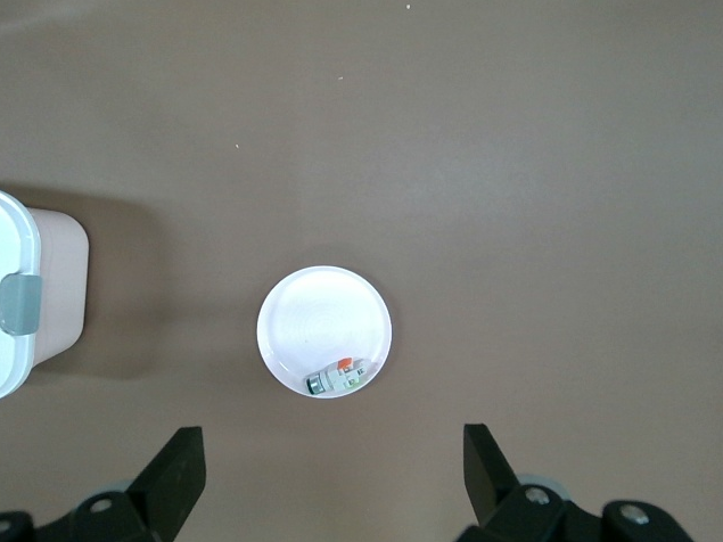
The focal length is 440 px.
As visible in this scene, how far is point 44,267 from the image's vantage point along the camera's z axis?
499 millimetres

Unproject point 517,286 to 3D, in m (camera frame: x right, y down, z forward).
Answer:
(0.216, 0.021, 0.608)

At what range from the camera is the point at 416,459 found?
2.071 feet

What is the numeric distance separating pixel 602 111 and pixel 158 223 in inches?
24.62

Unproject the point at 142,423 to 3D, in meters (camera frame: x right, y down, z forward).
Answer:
(-0.318, 0.221, 0.636)

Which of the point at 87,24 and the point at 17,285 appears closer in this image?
the point at 17,285

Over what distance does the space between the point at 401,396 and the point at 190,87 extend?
0.517 metres

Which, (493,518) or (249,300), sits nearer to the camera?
(493,518)

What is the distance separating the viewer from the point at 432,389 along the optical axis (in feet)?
2.043

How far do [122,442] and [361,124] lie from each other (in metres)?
0.570

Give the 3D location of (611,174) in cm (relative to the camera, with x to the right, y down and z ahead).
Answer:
(34.1, -13.1, 59.3)

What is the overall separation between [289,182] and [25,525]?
1.763ft

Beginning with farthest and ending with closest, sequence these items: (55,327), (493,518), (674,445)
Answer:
(674,445) > (55,327) > (493,518)

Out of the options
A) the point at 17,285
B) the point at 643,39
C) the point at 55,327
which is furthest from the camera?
the point at 643,39

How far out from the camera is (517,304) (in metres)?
0.610

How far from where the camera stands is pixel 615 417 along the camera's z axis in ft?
2.035

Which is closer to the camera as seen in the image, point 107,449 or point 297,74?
point 297,74

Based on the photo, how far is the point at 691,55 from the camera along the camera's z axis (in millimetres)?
578

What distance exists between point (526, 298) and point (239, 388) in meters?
0.424

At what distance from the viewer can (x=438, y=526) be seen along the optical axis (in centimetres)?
63.9

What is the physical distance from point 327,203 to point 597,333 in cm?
41.7

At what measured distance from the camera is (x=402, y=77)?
1.933ft

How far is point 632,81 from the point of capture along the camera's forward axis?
58.3 centimetres
